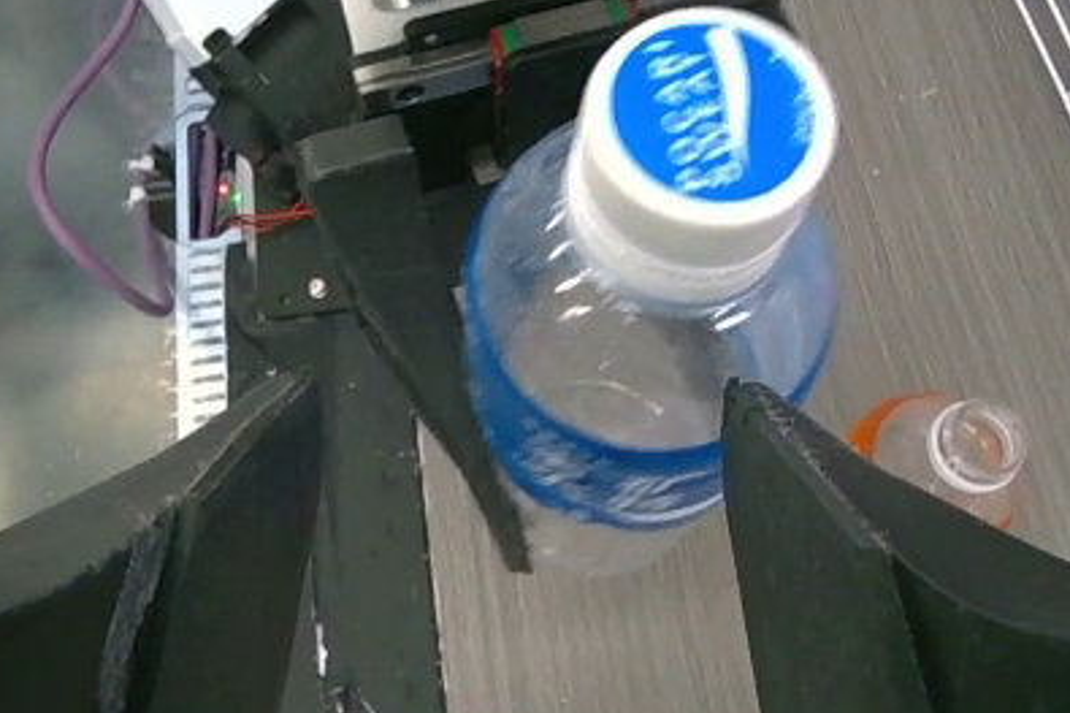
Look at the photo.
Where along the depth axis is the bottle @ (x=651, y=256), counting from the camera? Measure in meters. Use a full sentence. From where the picture was taken, the bottle @ (x=651, y=256) is about 0.125 m away.
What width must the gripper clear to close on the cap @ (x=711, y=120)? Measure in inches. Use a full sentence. Measured across, the cap @ (x=711, y=120) comes to 1.1 in.
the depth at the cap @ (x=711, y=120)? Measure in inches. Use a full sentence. Relative to the camera, the cap @ (x=711, y=120) sits at a depth of 4.7 in.
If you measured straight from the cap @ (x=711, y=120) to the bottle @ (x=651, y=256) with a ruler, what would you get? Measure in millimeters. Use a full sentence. The cap @ (x=711, y=120) and the bottle @ (x=651, y=256) are 18 mm apart.
